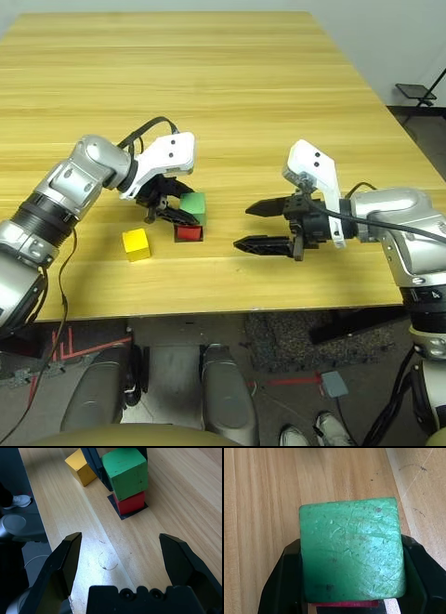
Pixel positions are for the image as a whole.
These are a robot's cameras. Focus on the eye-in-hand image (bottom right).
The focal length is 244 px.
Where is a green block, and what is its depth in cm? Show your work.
Position in the image: (351, 548)
Endpoints: (301, 555), (401, 546)
Span in the image = √((401 − 301)² + (555 − 546)²) = 100 px
Real span ≈ 4.0 cm
Distance from the camera = focal length × real span / span in the image = 244 × 4.0 / 100 = 9.8 cm
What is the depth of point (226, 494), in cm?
21.5
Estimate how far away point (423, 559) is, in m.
0.094
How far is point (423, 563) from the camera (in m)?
0.092
